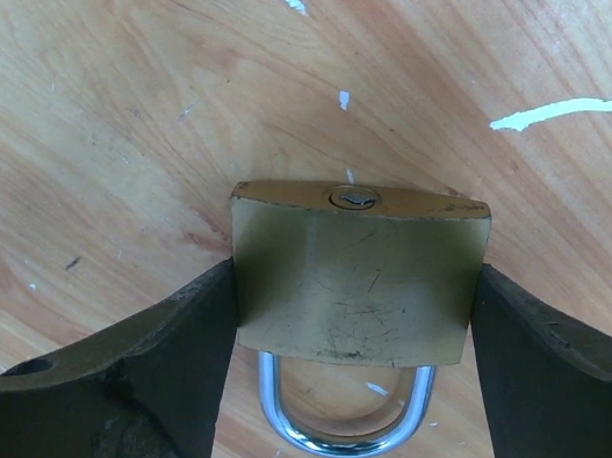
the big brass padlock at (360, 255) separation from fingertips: 2.5 centimetres.
